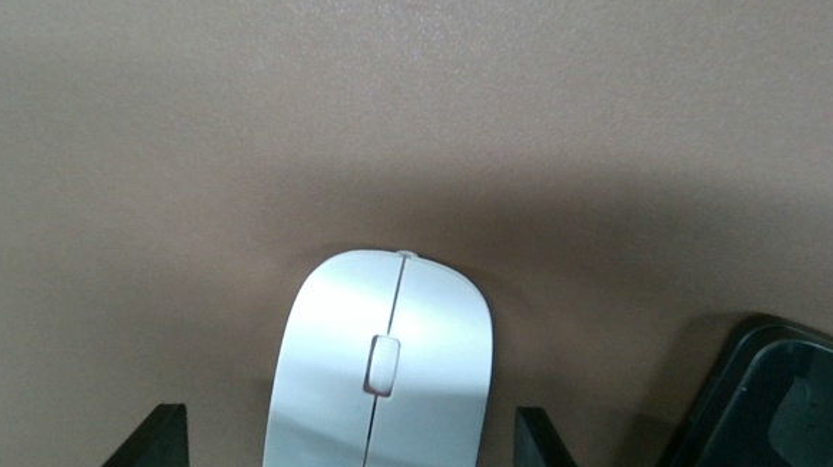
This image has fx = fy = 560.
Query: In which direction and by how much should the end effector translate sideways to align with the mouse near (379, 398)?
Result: 0.3 inches to the right, approximately.
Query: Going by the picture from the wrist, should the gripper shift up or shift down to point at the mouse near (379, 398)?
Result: Direction: up.
